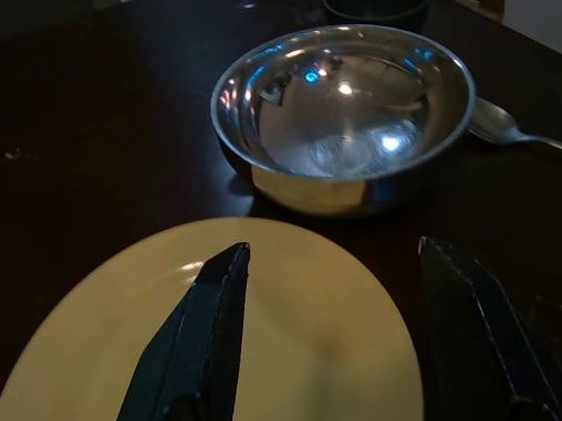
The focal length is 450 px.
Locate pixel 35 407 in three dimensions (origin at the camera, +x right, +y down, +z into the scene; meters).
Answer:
(-0.121, 0.098, 0.227)

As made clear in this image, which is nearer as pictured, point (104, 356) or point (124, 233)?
point (104, 356)

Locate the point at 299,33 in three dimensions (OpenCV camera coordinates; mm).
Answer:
(14, -134, 331)

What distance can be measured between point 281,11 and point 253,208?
0.311 m

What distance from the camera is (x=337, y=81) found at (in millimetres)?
324

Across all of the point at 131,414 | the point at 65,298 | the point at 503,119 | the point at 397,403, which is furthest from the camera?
the point at 503,119

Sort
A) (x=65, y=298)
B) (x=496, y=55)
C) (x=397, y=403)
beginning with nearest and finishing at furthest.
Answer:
(x=397, y=403) → (x=65, y=298) → (x=496, y=55)

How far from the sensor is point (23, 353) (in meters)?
0.244

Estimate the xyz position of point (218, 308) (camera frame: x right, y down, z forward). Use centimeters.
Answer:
(-1.1, 1.8, 8.2)

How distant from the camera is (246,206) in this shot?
1.036 feet

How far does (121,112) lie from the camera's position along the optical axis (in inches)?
16.26

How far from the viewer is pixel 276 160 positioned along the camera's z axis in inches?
11.17

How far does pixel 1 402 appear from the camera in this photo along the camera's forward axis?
22.7cm

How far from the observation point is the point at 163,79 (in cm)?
44.4

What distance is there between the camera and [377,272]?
0.875 ft

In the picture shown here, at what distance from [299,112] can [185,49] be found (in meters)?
0.233

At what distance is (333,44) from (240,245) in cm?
26.2

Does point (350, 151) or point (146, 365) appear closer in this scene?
point (146, 365)

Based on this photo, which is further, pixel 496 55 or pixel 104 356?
pixel 496 55

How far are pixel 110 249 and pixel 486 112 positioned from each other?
0.952 feet

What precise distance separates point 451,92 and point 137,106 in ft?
0.913

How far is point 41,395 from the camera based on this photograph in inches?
9.10

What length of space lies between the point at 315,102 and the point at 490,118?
13.4 centimetres
